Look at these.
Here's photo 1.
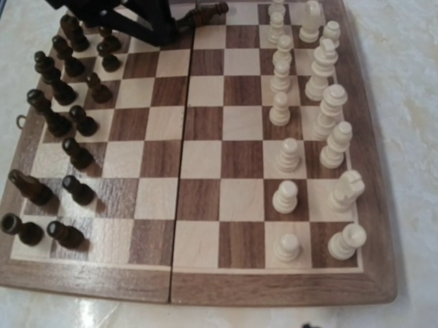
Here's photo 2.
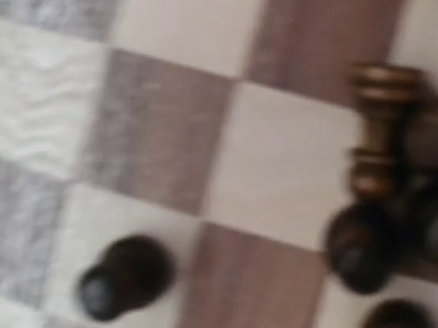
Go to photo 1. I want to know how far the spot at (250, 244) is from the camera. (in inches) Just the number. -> 8.6
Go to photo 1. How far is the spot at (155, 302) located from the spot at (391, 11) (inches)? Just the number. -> 14.4
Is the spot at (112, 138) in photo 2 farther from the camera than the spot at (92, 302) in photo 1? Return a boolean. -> false
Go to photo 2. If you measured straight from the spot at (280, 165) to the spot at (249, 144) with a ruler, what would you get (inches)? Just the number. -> 0.3
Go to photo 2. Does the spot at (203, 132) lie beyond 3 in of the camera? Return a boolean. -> true
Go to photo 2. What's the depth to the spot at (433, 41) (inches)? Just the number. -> 5.5
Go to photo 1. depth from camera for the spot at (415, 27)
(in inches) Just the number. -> 12.9
